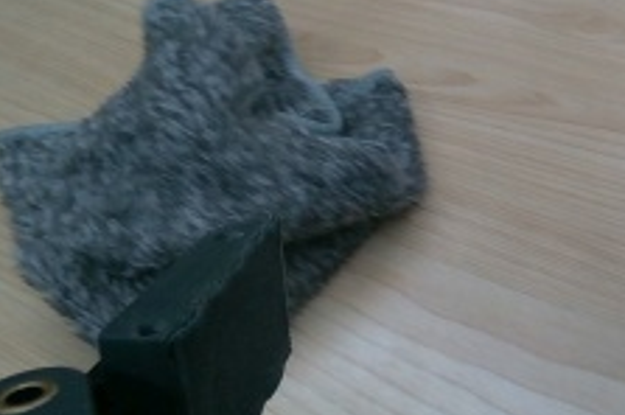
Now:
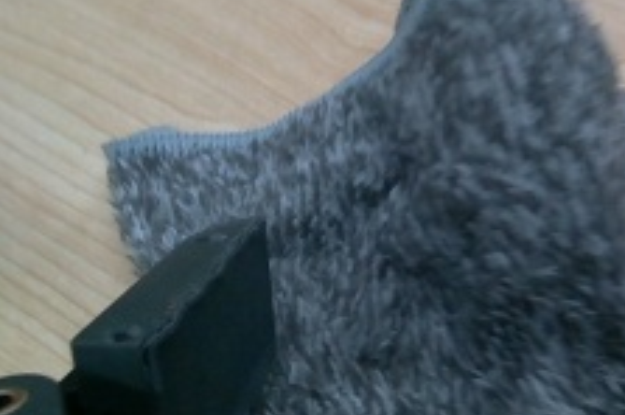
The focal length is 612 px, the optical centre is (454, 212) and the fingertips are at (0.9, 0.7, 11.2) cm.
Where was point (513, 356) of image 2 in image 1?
[176, 198]
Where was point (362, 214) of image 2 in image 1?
[126, 148]
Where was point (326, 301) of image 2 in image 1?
[93, 189]
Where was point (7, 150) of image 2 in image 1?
out of view
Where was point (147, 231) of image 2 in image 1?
[11, 180]
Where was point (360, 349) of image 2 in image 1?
[106, 209]
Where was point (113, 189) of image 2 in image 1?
out of view
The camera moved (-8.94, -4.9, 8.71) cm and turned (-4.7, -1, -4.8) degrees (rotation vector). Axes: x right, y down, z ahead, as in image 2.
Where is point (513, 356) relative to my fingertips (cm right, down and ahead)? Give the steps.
In image 1: (176, 198)
Lens distortion: small
Corrected for the turn = (176, 198) rotated by (4.7, 1, 4.8) degrees = (191, 125)
Parallax in x = 191 − 513 = -322 px
Pixels from centre = 191 − 454 = -263 px
Depth = (focal length × move right − pixels from centre × move ahead) / parallax = (612 × (-8.94) − (-263) × 8.71) / (-322) = (-5471.28 − (-2290.73)) / (-322) = -3180.55 / (-322) = 9.9 cm
Right of the camera = (x − centre x) × depth / focal length = (513 − 454) × 9.9 / 612 = 1.0 cm
Down from the camera = (y − centre y) × depth / focal length = (356 − 212) × 9.9 / 612 = 2.3 cm
From the fingertips = (right, down, depth) − fingertips = (1.0, 2.3, 9.9) − (0.9, 0.7, 11.2) = (0.1, 1.6, -1.3) cm
Between the fingers? maybe
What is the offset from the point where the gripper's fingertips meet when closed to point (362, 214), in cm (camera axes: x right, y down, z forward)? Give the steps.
In image 1: (126, 148)
Lens distortion: small
Corrected for the turn = (126, 148) rotated by (4.7, 1, 4.8) degrees = (144, 70)
Parallax in x = 144 − 362 = -218 px
Pixels from centre = 144 − 454 = -310 px
Depth = (focal length × move right − pixels from centre × move ahead) / parallax = (612 × (-8.94) − (-310) × 8.71) / (-218) = (-5471.28 − (-2700.1)) / (-218) = -2771.18 / (-218) = 12.7 cm
Right of the camera = (x − centre x) × depth / focal length = (362 − 454) × 12.7 / 612 = -1.9 cm
Down from the camera = (y − centre y) × depth / focal length = (214 − 212) × 12.7 / 612 = 0.0 cm
From the fingertips = (right, down, depth) − fingertips = (-1.9, 0.0, 12.7) − (0.9, 0.7, 11.2) = (-2.8, -0.7, 1.5) cm
Between the fingers? no
